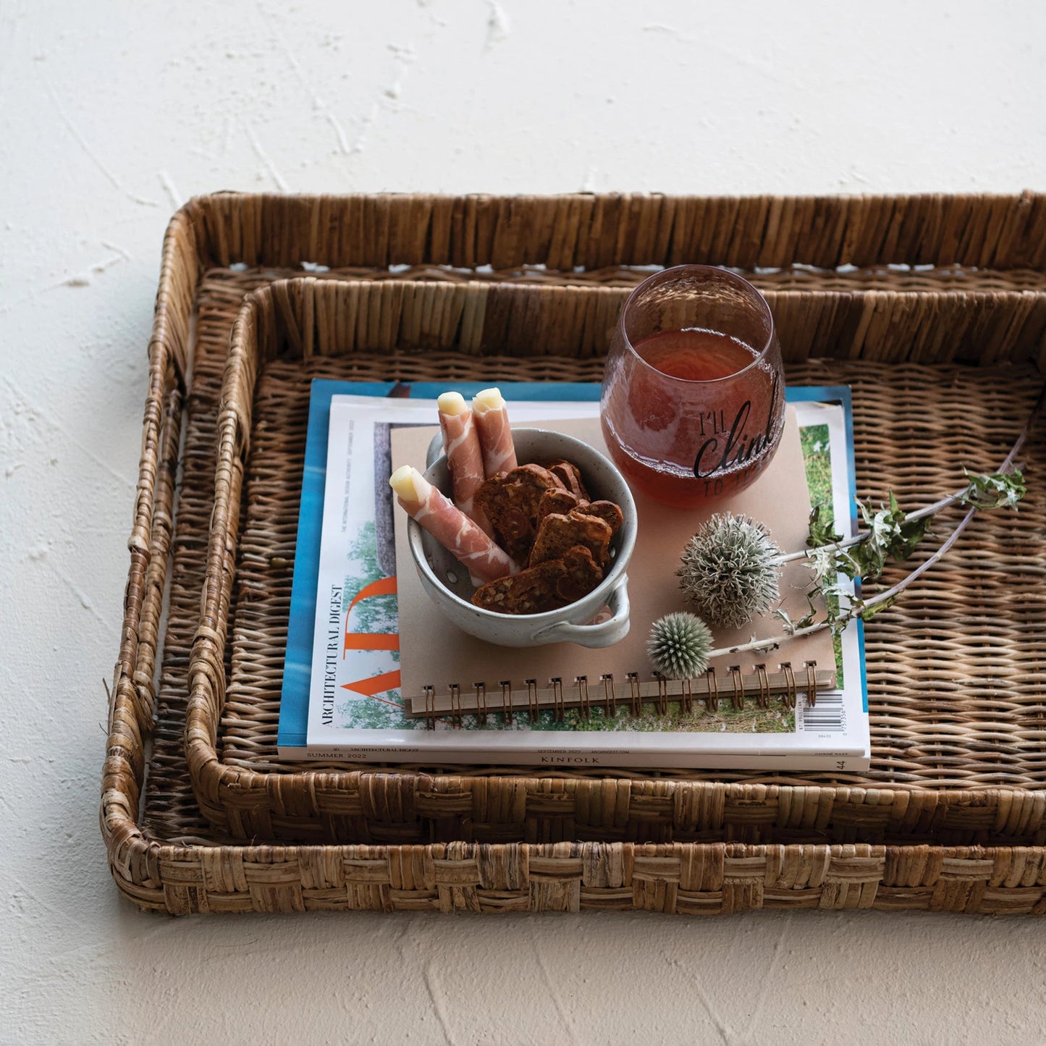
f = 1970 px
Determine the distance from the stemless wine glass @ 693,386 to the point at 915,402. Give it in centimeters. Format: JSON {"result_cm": 21}
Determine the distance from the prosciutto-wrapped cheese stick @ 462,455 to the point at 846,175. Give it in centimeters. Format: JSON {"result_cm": 44}
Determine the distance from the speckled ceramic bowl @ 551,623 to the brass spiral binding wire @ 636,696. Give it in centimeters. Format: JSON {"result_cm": 8}
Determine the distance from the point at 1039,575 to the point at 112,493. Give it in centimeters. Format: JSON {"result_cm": 52}
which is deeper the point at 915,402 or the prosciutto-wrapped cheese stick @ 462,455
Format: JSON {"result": "point at 915,402"}
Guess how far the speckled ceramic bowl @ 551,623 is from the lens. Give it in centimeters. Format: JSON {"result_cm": 93}
